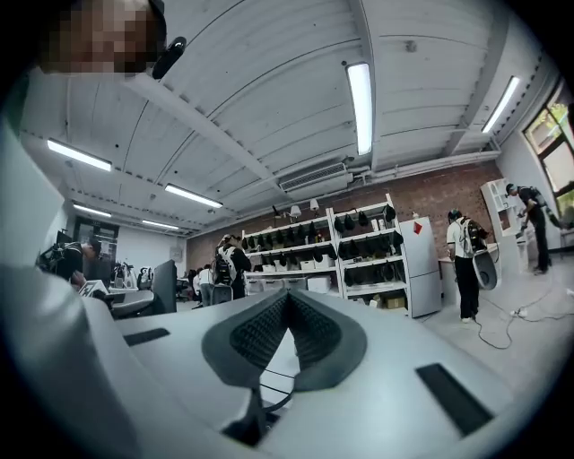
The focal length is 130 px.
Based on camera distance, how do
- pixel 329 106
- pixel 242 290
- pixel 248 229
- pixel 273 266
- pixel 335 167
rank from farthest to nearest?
pixel 248 229
pixel 273 266
pixel 335 167
pixel 242 290
pixel 329 106

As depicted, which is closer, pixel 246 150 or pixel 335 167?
pixel 246 150

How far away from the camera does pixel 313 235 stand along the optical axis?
2.328 meters

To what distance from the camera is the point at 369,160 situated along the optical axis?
7.777 ft

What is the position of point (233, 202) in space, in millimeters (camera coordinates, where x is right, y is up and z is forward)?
(-1602, 658, 3643)

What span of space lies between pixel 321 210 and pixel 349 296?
1.887 meters

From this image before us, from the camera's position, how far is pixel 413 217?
1.875 metres

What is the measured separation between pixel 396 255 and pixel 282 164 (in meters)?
2.486

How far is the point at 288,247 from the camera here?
254.2 cm

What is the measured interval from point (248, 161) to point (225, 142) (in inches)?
20.30

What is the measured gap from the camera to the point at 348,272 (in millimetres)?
1934

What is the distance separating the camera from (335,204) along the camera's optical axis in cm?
293.9

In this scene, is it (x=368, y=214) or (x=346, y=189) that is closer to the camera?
(x=368, y=214)

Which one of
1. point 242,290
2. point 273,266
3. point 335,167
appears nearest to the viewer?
point 242,290

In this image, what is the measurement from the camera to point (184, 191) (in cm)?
213.5

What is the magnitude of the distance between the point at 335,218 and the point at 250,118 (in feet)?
6.320

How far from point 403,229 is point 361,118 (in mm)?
1661

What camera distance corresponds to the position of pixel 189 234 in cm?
510.5

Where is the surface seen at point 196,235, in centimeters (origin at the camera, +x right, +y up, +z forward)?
(-397.6, -42.6, 510.4)

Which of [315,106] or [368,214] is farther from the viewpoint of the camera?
[368,214]

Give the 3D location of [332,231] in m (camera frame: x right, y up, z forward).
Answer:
(0.696, -0.106, 2.187)

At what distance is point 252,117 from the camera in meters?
1.432

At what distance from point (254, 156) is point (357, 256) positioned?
7.963 feet
